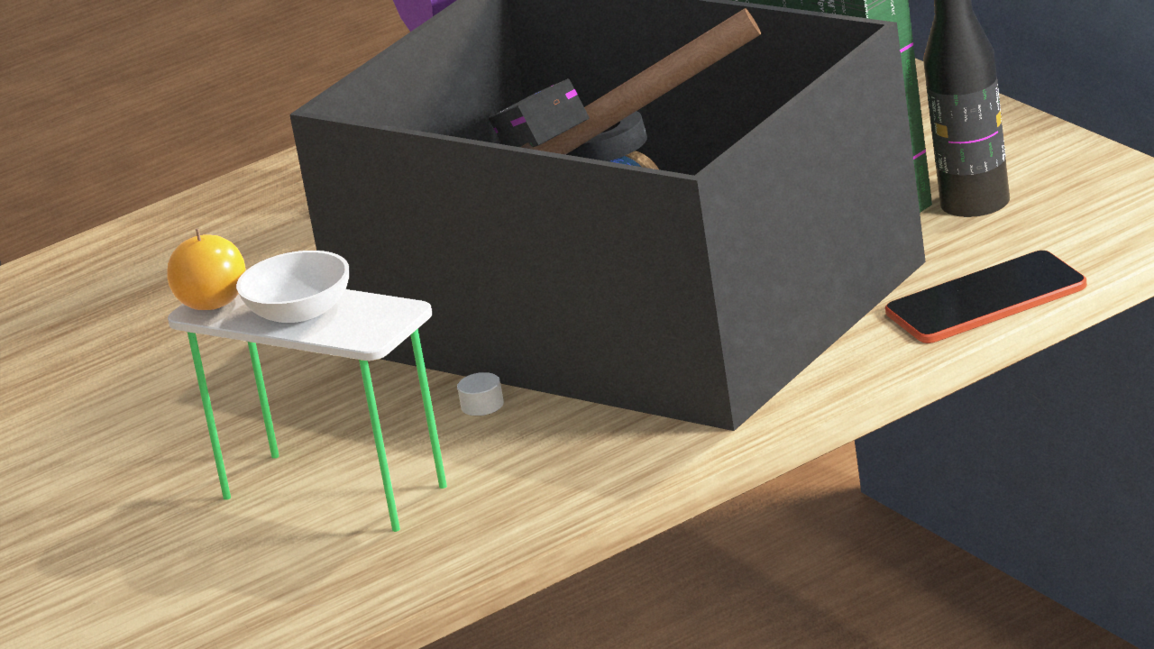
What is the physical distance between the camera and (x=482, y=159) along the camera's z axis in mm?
3159

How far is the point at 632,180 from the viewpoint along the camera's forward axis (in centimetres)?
307.7

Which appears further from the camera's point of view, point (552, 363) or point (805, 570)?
point (805, 570)

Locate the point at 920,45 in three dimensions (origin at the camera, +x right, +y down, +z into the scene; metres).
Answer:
(0.334, -0.271, 3.884)

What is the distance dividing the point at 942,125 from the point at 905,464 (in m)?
0.891

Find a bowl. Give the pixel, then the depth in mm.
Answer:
[294,285], 3095 mm

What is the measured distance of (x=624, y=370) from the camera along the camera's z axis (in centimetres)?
317.8

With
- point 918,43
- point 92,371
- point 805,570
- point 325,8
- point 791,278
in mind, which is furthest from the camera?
point 325,8

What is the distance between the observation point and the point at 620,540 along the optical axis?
3.053 m

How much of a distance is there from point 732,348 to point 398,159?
0.320 m

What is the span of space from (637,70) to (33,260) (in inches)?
23.41

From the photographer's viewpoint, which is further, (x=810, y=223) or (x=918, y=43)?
(x=918, y=43)

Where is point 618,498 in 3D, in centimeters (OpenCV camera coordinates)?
(3.2, 13.4, 307.2)

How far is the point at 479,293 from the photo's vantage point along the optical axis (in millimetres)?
3232

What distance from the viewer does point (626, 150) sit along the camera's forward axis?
3.302 meters

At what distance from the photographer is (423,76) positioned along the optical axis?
3.391 m

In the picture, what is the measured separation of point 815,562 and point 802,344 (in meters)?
1.022

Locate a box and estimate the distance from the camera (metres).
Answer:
(540,116), 3.253 metres

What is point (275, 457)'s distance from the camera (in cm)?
321.0
